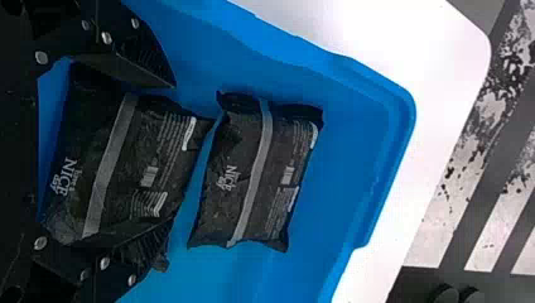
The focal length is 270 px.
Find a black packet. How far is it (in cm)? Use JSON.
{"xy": [266, 133], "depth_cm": 18.9}
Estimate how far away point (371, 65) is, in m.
0.256
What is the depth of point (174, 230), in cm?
22.4
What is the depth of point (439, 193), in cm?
162.5
